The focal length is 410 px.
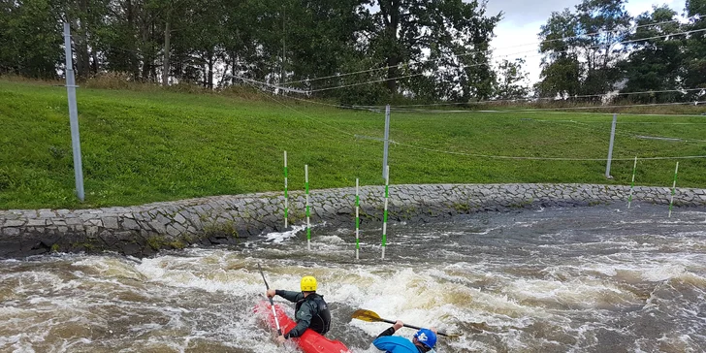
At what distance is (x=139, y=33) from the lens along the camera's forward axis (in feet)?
92.9

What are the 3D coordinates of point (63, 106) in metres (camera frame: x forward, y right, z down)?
(13.04, -9.11, -2.21)

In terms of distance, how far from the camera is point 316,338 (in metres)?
5.11

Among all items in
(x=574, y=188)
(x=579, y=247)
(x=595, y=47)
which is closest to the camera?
(x=579, y=247)

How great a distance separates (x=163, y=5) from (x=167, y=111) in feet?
40.3

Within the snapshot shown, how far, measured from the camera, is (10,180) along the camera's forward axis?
8727 mm

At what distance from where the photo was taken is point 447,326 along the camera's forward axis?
5.93m

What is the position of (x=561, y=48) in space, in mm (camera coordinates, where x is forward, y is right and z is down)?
(37406, 18868, -11513)

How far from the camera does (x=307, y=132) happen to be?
17.6 m

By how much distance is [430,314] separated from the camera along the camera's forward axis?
6.25m

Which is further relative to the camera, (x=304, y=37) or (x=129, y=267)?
(x=304, y=37)

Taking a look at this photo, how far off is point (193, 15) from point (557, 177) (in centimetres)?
2434

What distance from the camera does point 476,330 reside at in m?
5.90

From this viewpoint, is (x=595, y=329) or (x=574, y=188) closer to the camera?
(x=595, y=329)

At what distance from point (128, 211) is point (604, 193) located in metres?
16.3

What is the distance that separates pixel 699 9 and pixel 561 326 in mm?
42929

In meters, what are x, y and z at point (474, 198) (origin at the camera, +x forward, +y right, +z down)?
(14.33, 4.21, 0.75)

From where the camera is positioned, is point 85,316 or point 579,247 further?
point 579,247

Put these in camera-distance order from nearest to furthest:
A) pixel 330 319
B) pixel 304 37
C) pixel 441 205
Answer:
1. pixel 330 319
2. pixel 441 205
3. pixel 304 37

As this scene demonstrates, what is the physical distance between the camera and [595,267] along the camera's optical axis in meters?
8.53

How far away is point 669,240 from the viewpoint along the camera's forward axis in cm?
1094

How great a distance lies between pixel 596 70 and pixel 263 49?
2919 cm

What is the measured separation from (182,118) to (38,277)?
30.8 ft
